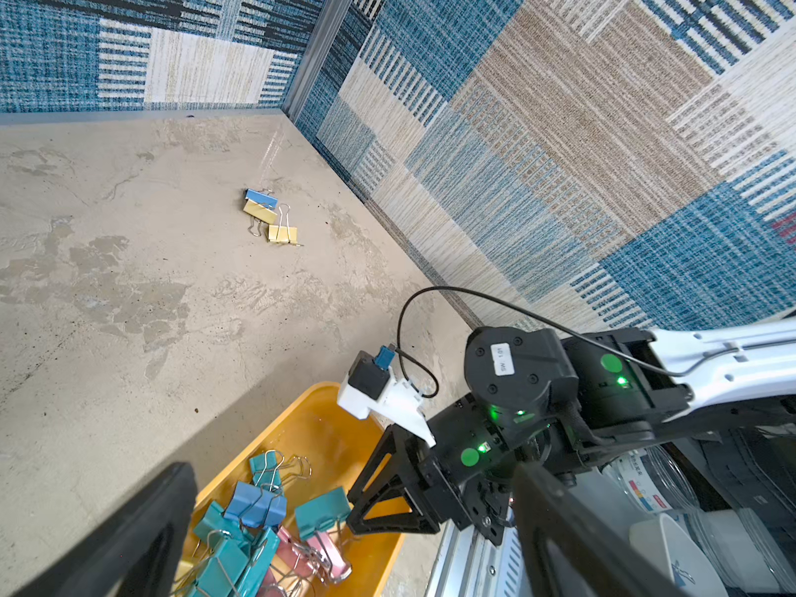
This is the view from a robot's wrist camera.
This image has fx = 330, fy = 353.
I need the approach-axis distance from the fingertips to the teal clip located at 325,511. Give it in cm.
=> About 13.0cm, forward only.
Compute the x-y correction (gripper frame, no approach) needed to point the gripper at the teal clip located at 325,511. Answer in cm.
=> To center the teal clip located at 325,511 on the tool axis, the gripper moves 3.1cm to the left and 22.9cm down.
